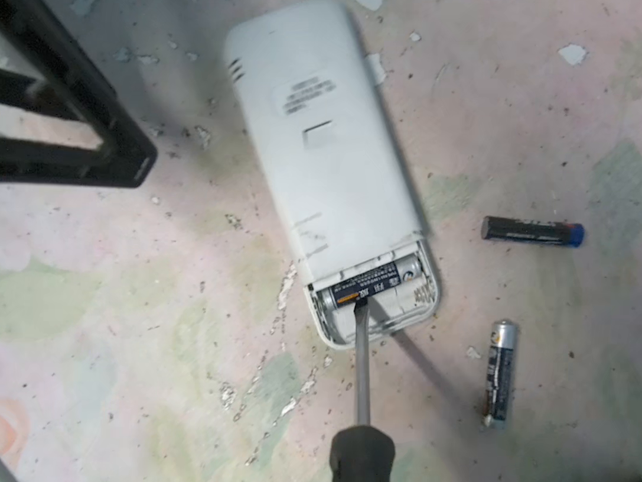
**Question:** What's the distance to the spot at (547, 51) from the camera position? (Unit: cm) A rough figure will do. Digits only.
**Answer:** 19

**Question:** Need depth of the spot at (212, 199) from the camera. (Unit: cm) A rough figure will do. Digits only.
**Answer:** 19

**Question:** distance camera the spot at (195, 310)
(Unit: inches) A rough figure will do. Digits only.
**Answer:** 7

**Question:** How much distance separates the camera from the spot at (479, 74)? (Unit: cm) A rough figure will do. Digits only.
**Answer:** 19

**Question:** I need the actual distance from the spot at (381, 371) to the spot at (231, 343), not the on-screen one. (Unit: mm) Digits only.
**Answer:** 67

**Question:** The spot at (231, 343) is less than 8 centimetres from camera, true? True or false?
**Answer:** false

